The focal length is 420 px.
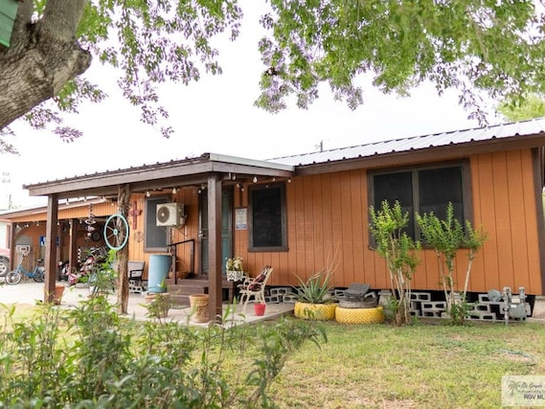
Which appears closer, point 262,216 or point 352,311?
point 352,311

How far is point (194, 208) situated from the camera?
8.39 meters

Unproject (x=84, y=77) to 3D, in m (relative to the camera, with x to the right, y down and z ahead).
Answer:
(-2.68, -1.82, 5.89)

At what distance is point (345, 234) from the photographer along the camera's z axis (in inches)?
263

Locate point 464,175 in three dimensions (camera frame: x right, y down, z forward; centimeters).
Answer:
(265, -40, 580)

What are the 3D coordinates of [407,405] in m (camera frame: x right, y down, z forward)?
(0.89, 1.33, 2.75)

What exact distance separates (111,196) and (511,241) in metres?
7.06

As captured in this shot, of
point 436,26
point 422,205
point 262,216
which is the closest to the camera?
point 436,26

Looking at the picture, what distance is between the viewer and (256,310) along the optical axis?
5.90 m

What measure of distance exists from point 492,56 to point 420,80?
215 centimetres

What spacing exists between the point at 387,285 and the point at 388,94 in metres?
2.99

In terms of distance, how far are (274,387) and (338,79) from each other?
13.3 feet

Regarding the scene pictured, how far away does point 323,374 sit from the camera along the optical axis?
11.2 feet

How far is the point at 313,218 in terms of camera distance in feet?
23.1

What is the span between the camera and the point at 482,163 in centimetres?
572

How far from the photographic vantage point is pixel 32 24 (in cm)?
218

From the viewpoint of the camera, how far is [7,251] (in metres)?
13.4

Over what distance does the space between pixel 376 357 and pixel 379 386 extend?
76cm

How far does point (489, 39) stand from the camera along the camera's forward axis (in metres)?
3.37

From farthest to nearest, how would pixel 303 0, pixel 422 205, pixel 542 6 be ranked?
pixel 422 205 → pixel 303 0 → pixel 542 6

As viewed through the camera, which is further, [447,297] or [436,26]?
[447,297]

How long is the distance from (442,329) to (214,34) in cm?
494

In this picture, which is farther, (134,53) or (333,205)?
(333,205)
